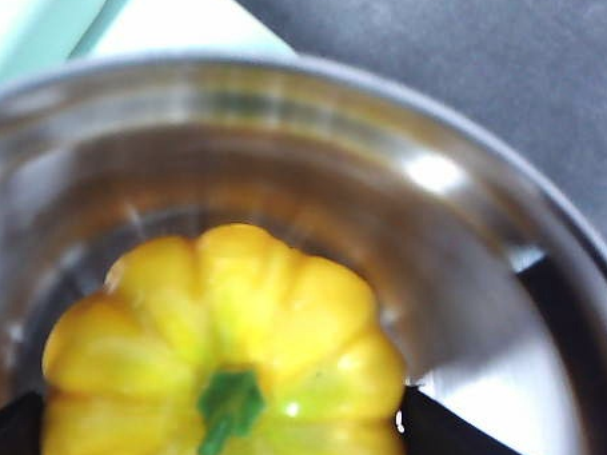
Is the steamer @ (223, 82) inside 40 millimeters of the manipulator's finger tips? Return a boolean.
False
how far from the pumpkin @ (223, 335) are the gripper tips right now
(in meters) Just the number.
0.023
